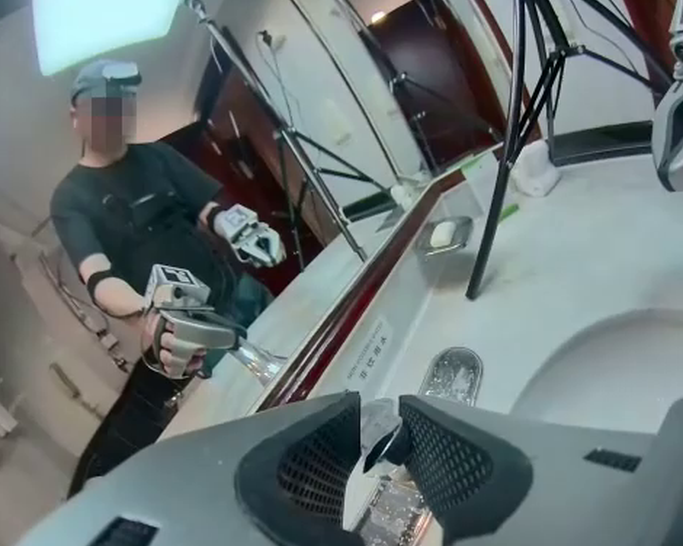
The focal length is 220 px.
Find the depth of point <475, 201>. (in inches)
about 15.9 in
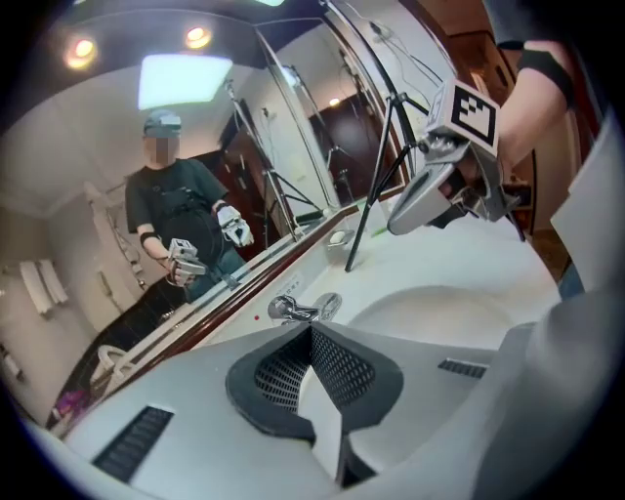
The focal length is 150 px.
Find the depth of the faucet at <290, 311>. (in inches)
about 8.8 in
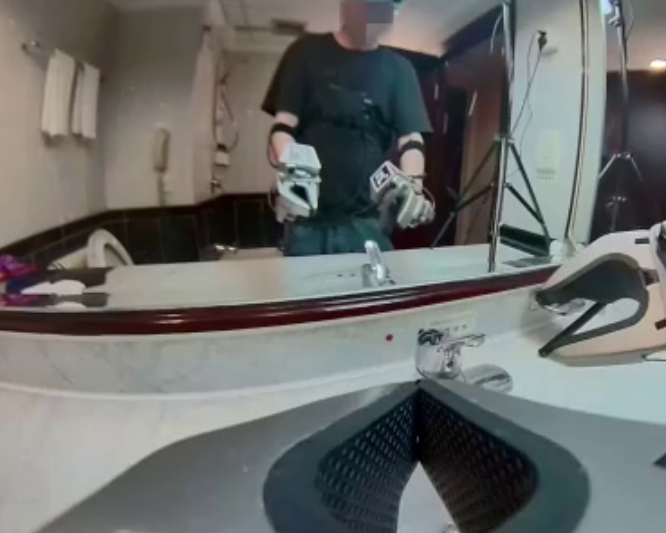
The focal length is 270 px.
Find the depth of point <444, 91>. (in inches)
about 62.7 in
